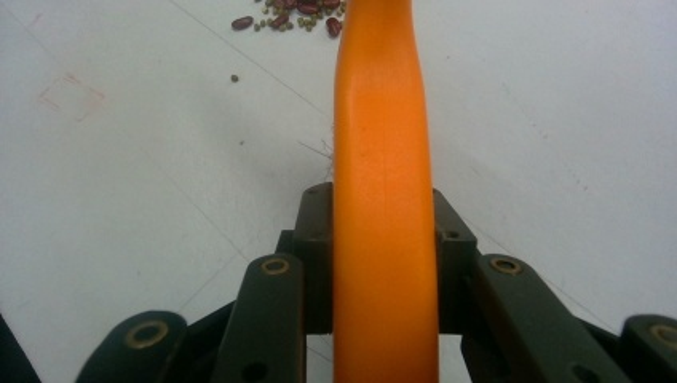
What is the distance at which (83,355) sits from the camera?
17.1 cm

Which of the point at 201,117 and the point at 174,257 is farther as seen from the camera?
the point at 201,117

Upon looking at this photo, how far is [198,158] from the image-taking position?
0.210 metres

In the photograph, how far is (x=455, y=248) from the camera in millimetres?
76

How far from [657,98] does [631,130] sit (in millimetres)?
29

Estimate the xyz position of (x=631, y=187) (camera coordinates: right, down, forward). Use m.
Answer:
(0.157, -0.002, 0.184)

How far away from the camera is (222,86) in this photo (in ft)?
0.754

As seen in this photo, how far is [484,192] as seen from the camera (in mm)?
189

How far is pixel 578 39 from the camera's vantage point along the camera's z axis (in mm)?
224

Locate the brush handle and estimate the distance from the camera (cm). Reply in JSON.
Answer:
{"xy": [385, 192], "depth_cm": 7.6}

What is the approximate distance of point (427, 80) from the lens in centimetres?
22.0

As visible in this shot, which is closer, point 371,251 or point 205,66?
point 371,251

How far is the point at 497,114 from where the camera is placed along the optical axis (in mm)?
207

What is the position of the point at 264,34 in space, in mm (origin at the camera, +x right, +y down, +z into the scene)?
(-52, -111, 245)

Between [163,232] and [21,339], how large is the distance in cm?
8.5

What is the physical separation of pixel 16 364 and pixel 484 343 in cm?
22.1

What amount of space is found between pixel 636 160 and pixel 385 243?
0.639 feet

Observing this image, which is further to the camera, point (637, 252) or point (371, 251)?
point (637, 252)

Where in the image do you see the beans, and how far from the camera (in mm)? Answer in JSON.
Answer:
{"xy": [285, 18], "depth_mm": 247}
